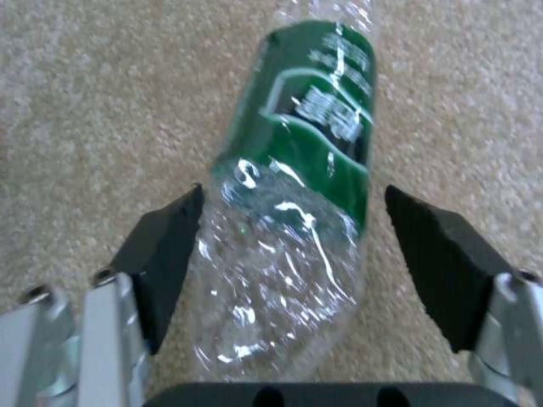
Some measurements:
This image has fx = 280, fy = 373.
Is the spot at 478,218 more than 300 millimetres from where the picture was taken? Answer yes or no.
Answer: No
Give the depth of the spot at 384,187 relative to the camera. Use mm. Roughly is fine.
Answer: About 159 millimetres
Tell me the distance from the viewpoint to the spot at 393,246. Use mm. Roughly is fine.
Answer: About 149 millimetres
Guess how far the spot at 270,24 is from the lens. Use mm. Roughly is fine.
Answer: About 193 millimetres
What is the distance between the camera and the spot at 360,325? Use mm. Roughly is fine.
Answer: About 139 millimetres
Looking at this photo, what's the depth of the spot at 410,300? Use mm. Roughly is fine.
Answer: About 141 millimetres
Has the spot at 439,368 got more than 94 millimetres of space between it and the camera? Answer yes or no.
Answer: Yes
